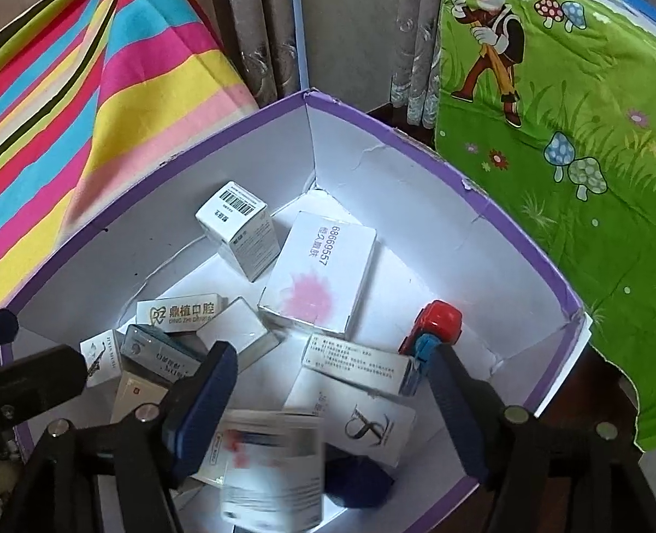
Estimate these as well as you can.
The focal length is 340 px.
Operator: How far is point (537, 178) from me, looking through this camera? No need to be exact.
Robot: 39 centimetres
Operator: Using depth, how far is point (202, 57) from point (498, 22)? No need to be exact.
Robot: 33 centimetres
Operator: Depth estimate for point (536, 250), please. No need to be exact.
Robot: 16 centimetres
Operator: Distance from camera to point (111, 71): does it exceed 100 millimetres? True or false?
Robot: true
